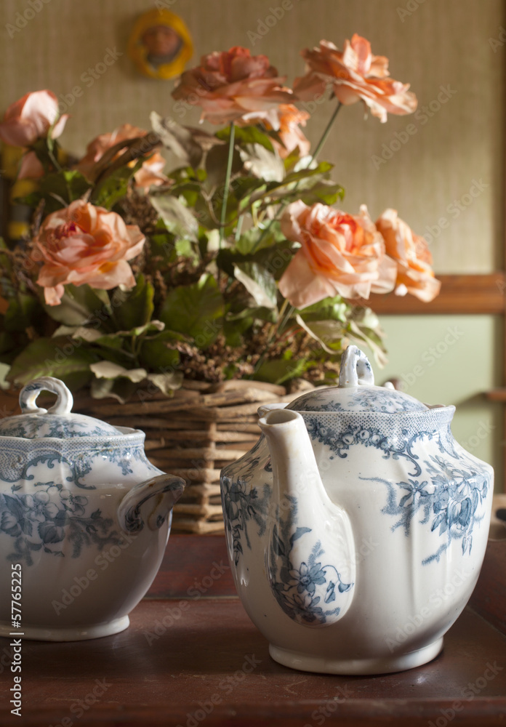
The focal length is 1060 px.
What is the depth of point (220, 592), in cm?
70.1
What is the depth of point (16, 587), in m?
0.613
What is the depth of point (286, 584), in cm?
53.2
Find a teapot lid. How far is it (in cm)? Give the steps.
Position in the image: (356, 391)
Edges: (292, 401), (429, 407)
Size in the image = sqrt((429 - 292)**2 + (407 - 401)**2) = 137 px
Real size ~ 7.6 cm
Distance = focal length * real size / size in the image = 1060 * 7.6 / 137 = 58.8 cm
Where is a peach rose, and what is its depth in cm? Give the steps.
Position in the image: (355, 78)
Edges: (302, 56), (416, 101)
Size in the image = sqrt((416 - 302)**2 + (101 - 56)**2) = 123 px
Real size ~ 8.5 cm
Distance = focal length * real size / size in the image = 1060 * 8.5 / 123 = 73.3 cm
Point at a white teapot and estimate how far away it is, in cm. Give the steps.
Position in the image: (355, 526)
Edges: (349, 672), (363, 355)
Size in the image = sqrt((363 - 349)**2 + (672 - 355)**2) = 317 px
Real size ~ 16.6 cm
Distance = focal length * real size / size in the image = 1060 * 16.6 / 317 = 55.5 cm
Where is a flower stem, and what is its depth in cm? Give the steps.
Position in the image: (310, 163)
Edges: (254, 251), (342, 104)
Size in the image = sqrt((342 - 254)**2 + (251 - 104)**2) = 171 px
Real size ~ 13.2 cm
Distance = focal length * real size / size in the image = 1060 * 13.2 / 171 = 81.8 cm
